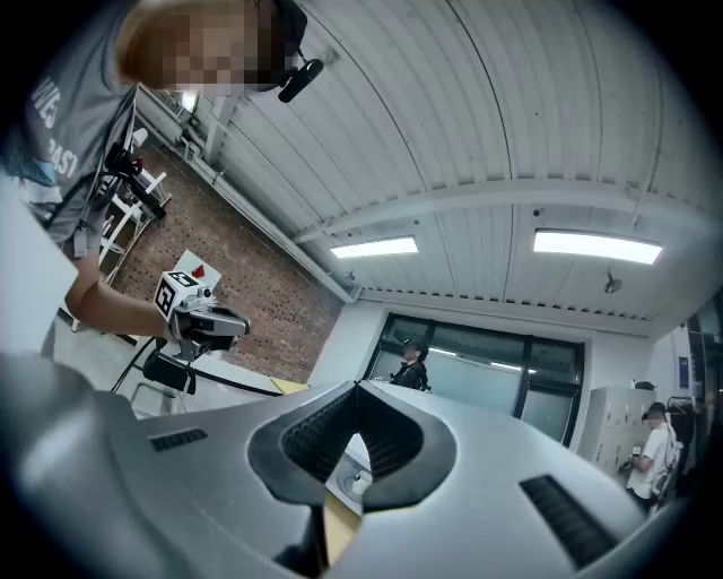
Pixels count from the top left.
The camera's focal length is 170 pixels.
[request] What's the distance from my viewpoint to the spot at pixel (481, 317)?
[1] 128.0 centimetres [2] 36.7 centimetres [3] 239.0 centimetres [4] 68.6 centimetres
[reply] 3
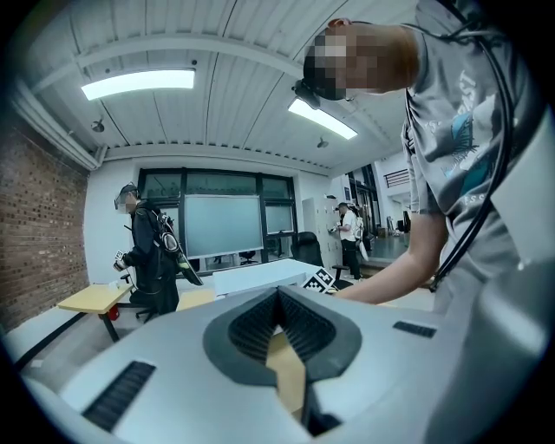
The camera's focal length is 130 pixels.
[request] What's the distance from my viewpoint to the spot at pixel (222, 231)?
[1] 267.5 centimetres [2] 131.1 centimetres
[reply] 1
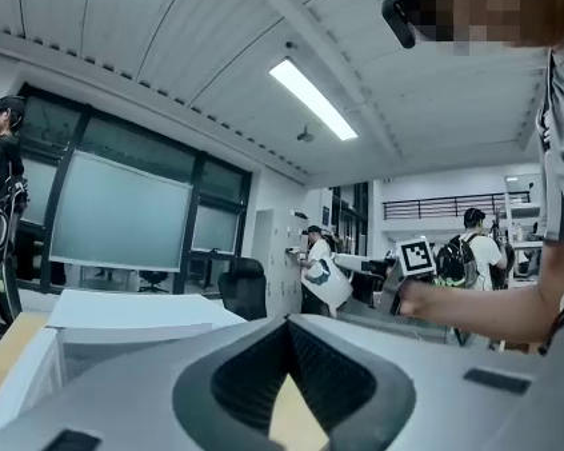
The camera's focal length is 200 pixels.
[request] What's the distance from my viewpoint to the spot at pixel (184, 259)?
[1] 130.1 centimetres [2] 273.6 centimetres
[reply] 2
